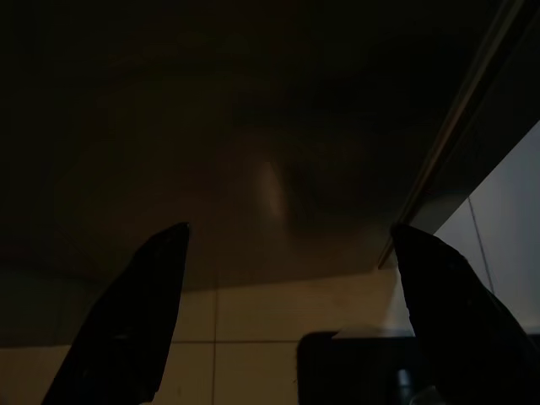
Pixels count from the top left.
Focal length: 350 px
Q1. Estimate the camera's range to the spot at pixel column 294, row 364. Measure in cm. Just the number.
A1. 64.9

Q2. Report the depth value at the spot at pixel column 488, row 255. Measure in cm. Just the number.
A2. 66.1

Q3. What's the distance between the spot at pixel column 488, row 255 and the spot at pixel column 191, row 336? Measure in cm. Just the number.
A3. 60.6

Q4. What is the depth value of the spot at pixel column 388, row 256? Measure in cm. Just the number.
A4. 59.9

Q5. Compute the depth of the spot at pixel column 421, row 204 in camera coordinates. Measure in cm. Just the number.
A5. 35.5

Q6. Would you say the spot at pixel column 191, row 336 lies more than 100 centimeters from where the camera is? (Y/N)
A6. N

